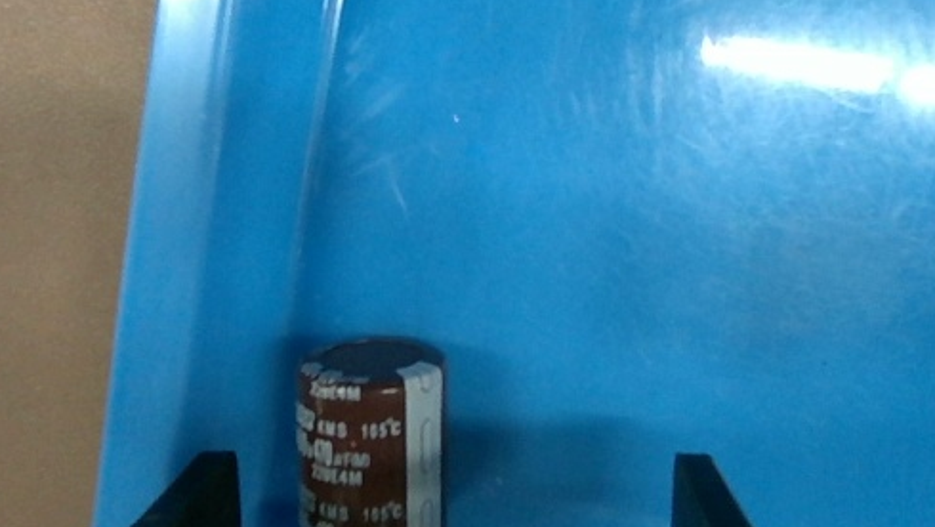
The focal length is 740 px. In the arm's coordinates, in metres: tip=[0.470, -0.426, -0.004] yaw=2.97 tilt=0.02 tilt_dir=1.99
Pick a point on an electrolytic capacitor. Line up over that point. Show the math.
Electrolytic capacitor: pixel (371, 474)
Spot straight below the gripper: (455, 494)
Offset right in the image: about -0.012 m
Offset up in the image: about 0.019 m
Image right, in the arm's axes = (cos(yaw), sin(yaw)) = (cos(2.97), sin(2.97)) = (-0.985, 0.171)
Image up, in the arm's axes = (-sin(yaw), cos(yaw)) = (-0.171, -0.985)
Move = offset right * image right + offset up * image up = -0.012 * (-0.985, 0.171) + 0.019 * (-0.171, -0.985) = (0.009, -0.021) m
Goal = tip + move = (0.470, -0.426) + (0.009, -0.021) = (0.479, -0.447) m
Distance to move = sqrt(0.009^2 + (-0.021)^2) = 0.023 m
Lined up before moving (within 0.02 m)? 0.023 >= 0.02, so no
